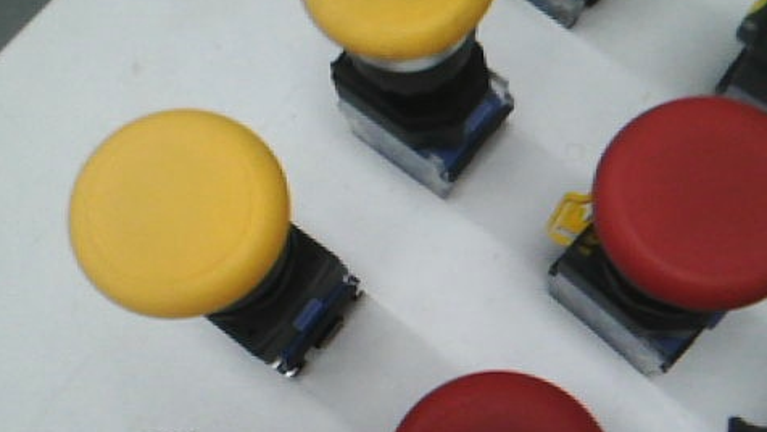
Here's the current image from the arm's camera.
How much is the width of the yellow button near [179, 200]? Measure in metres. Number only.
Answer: 0.038
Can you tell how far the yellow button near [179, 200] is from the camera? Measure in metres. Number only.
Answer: 0.139
